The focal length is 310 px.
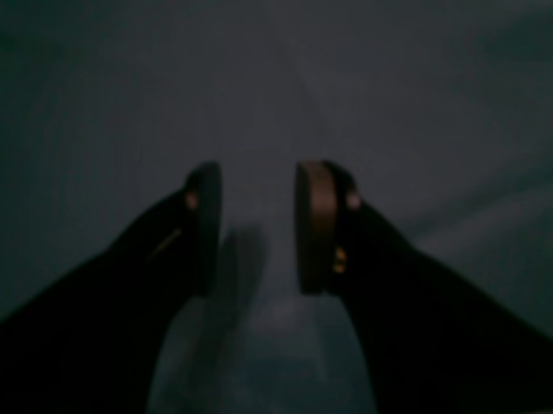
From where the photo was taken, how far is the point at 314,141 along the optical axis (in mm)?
133

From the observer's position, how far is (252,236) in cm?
14.7

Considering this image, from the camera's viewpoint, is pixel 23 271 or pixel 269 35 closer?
pixel 269 35

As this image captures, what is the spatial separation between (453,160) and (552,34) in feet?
0.18

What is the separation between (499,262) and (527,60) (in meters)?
0.08

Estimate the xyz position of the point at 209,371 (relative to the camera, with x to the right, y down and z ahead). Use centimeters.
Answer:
(-3.7, 9.1, 17.1)

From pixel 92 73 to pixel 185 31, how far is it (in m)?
0.04

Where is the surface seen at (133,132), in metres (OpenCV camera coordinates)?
(-0.064, -0.033, 0.138)

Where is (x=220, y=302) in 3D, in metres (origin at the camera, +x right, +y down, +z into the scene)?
(-0.028, 0.049, 0.158)

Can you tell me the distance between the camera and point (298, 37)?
0.405ft

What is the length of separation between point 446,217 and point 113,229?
155mm

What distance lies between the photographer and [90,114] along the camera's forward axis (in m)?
0.14

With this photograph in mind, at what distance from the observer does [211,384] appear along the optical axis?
0.568 feet

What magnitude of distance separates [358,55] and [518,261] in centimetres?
11.3

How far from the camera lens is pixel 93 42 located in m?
0.13

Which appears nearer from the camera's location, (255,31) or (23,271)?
(255,31)

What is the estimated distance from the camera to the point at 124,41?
12.9 centimetres

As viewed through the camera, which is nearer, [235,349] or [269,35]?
[269,35]

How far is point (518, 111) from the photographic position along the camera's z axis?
0.12 meters

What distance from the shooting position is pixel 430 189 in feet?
0.44
